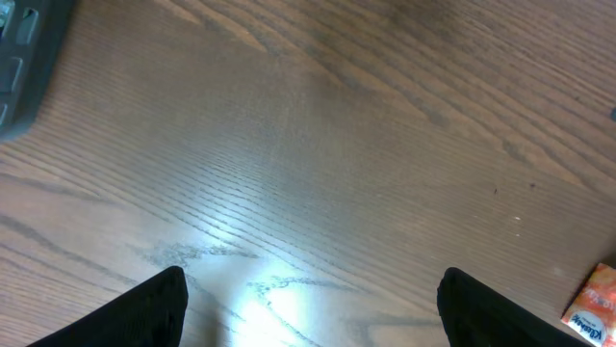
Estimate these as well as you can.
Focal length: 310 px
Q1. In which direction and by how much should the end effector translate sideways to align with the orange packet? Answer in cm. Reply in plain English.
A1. Should be 28.8 cm to the right.

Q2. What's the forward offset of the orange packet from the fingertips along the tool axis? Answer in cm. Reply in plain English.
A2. The orange packet: 15.2 cm.

